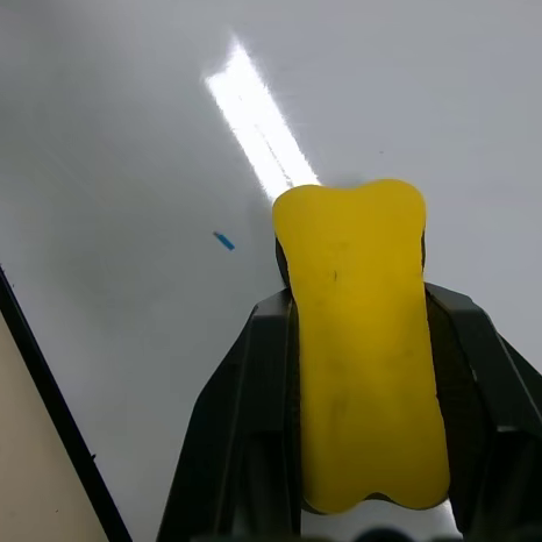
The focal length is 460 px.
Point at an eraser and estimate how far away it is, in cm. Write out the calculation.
Pixel: (358, 346)
Opposite edges: (347, 188), (374, 494)
Span in the image = sqrt((374 - 347)^2 + (494 - 188)^2) = 307 px
True span ≈ 5.8 cm
Depth = focal length * true span / span in the image = 460 * 5.8 / 307 = 8.7 cm
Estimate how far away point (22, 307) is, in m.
0.113
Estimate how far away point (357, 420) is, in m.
0.077
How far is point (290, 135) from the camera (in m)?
0.132
